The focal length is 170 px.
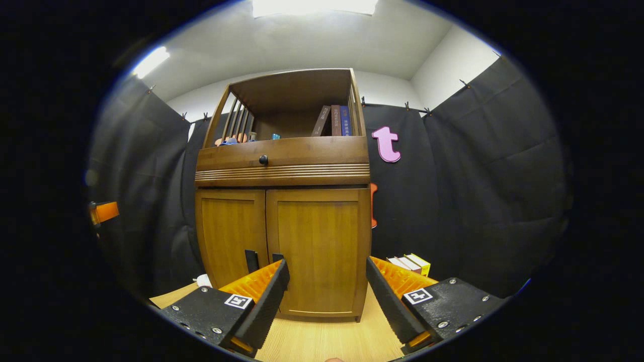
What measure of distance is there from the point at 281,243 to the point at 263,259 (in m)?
0.089

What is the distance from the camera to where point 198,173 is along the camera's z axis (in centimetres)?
44.1

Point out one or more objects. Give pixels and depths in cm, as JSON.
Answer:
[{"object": "shoe cabinet", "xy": [282, 237], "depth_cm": 42.4}]

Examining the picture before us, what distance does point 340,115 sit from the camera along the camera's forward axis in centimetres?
68.8

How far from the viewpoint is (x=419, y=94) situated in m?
1.681

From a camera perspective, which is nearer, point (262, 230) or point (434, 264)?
point (262, 230)

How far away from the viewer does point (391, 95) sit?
5.680ft

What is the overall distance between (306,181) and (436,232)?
3.439 feet

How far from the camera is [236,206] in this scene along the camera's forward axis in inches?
17.23

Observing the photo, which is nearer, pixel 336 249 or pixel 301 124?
pixel 336 249

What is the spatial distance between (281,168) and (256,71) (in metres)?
2.462

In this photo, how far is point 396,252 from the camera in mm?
902

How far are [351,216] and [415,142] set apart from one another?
3.246 ft

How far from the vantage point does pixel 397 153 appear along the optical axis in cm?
101.8

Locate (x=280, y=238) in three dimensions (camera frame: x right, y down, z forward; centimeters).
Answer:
(-12.1, 17.5, 42.4)

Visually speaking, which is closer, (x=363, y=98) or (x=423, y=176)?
(x=423, y=176)

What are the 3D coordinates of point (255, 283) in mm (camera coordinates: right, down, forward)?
(-54, 90, 98)

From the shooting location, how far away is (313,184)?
42.7 cm
